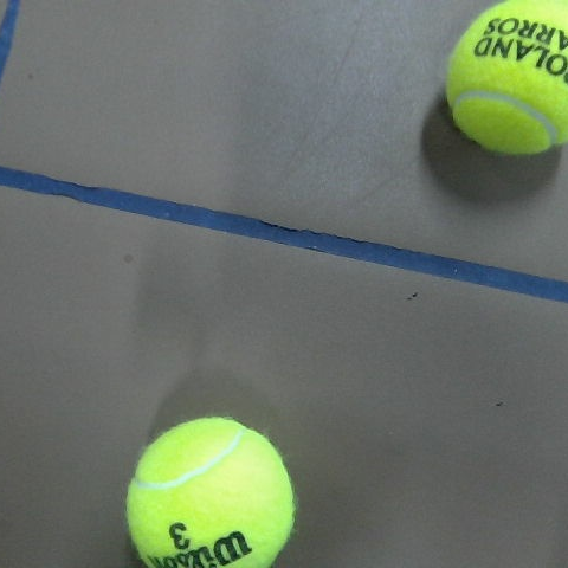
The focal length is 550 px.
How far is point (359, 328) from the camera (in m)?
0.27
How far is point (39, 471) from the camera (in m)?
0.27
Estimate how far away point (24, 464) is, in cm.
27.5
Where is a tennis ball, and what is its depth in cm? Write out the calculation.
Position in the image: (211, 494)
Edge pixels: (128, 492), (292, 492)
Size in pixels = 292 − 128 = 164 px
Real size ≈ 6.7 cm
Distance = focal length × real size ÷ size in pixels = 550 × 6.7 ÷ 164 = 22.5 cm
